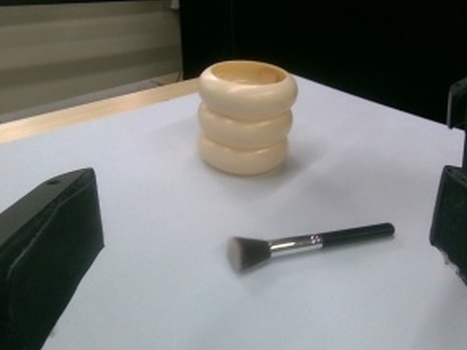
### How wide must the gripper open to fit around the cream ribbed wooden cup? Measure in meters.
0.095 m.

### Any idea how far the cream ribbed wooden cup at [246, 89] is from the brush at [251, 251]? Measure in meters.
0.145 m.

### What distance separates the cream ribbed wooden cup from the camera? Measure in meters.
0.318 m.

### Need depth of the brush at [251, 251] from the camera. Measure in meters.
0.257 m.

